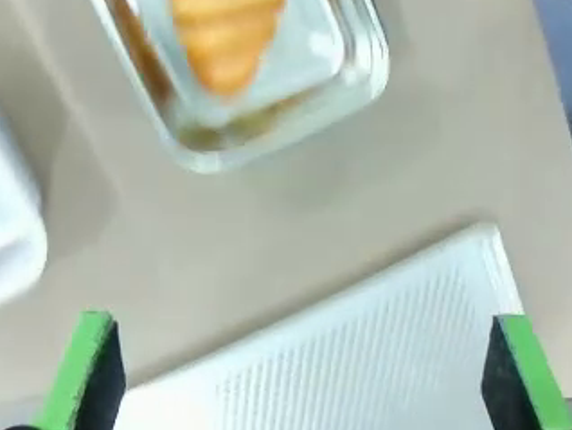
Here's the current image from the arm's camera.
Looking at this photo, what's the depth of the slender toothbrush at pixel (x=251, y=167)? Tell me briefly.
I don't see the slender toothbrush anywhere in the frame.
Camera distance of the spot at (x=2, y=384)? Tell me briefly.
Roughly 41.9 centimeters.
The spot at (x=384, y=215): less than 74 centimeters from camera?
Yes.
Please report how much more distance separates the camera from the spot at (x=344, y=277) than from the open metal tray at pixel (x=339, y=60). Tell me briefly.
Roughly 5.8 centimeters farther from the camera.
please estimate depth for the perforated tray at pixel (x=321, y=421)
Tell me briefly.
The camera is 47.2 centimeters from the perforated tray at pixel (x=321, y=421).
